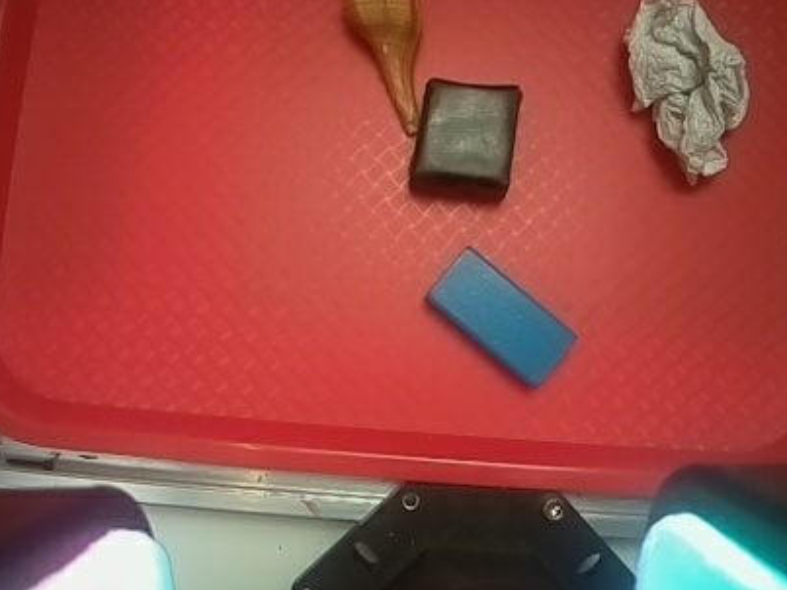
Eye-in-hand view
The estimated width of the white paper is 4.3 centimeters.
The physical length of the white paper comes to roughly 6.5 centimeters.
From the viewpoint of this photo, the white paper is 27.5 centimeters away.
